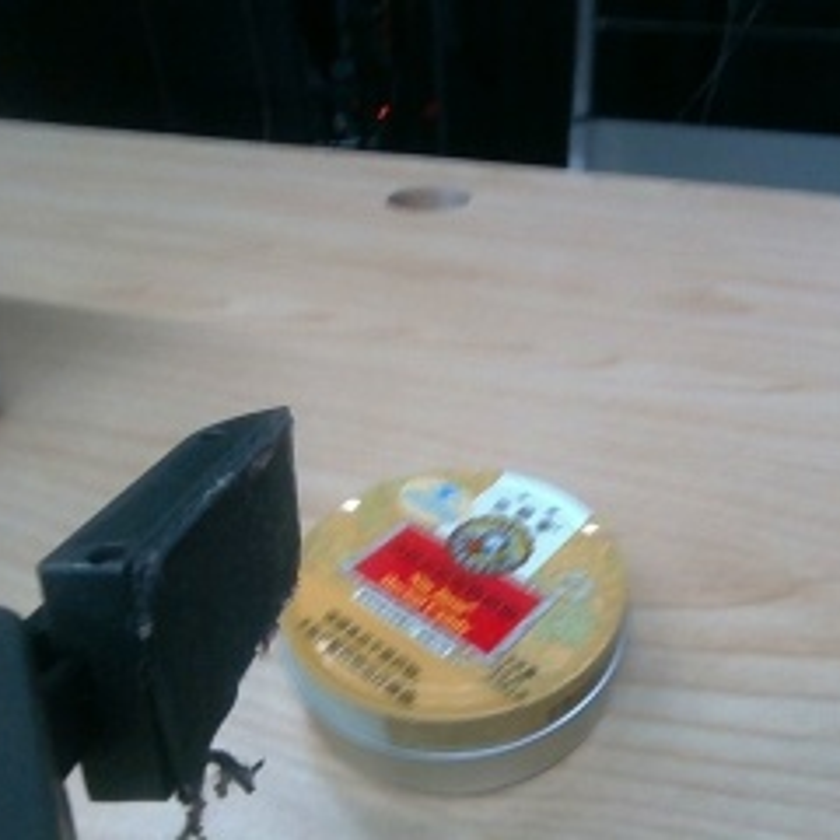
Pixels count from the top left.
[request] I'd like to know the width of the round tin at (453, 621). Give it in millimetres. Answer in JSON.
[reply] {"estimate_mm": 64}
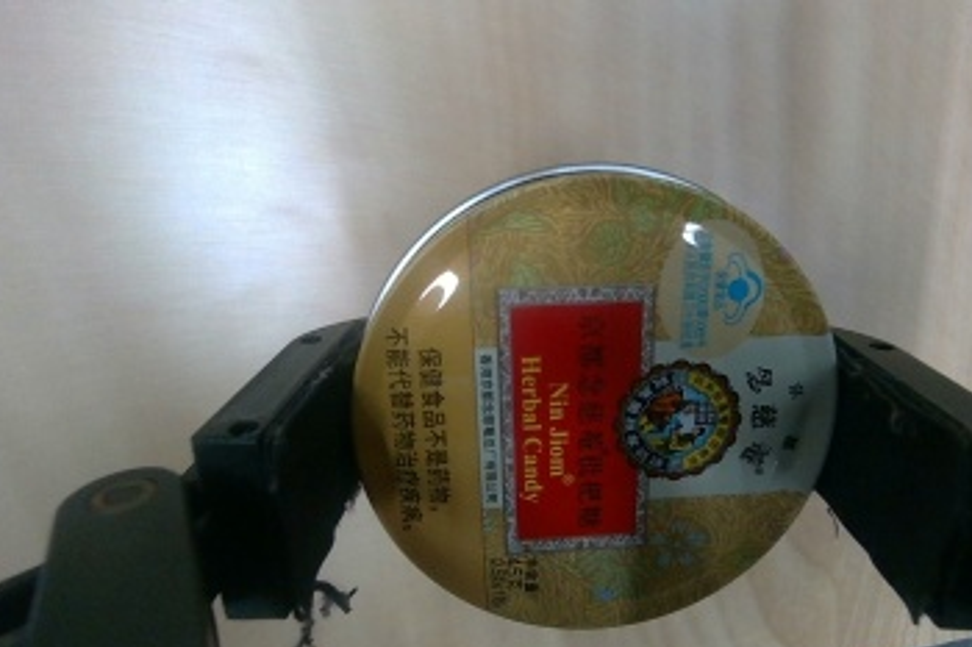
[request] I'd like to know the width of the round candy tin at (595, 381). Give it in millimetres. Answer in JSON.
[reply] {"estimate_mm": 67}
